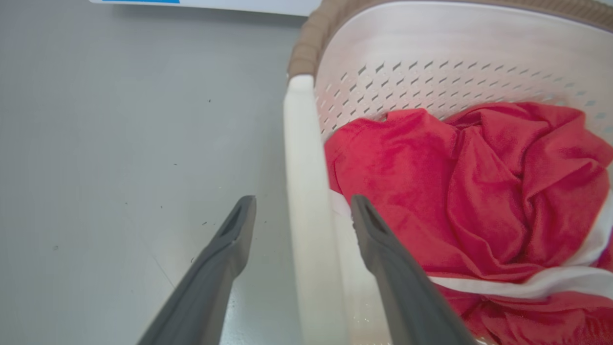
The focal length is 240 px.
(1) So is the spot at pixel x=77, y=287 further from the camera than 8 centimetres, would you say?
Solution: yes
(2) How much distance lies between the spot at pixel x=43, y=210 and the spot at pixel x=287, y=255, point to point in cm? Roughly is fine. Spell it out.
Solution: twenty-two centimetres
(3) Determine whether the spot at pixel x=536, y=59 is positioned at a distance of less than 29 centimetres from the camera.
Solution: yes
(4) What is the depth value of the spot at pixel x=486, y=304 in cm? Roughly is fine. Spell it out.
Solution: twenty centimetres
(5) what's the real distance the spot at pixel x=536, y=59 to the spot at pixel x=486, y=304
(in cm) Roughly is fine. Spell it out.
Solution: twenty centimetres
